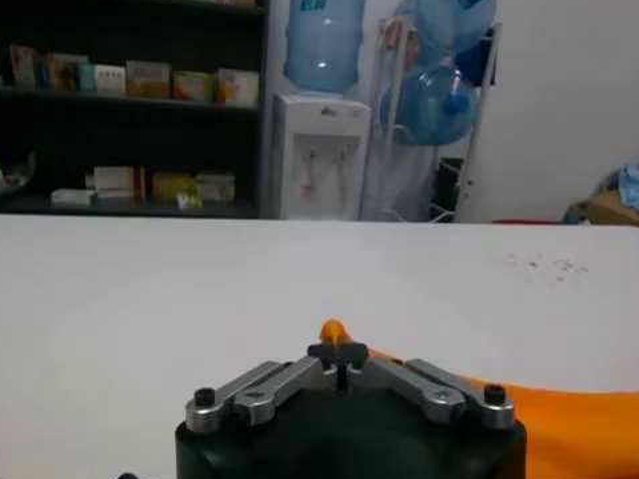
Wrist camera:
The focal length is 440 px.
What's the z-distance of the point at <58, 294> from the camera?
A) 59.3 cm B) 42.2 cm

B

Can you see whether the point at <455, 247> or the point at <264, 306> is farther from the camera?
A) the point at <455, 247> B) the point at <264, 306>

A

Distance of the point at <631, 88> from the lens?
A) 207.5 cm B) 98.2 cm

A

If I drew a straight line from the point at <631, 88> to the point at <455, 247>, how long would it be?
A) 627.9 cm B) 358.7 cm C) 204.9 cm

C

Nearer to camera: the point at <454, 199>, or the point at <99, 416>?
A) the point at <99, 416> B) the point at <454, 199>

A

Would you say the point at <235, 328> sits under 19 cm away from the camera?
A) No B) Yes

A

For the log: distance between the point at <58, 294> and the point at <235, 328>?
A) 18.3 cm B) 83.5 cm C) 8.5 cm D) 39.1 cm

A

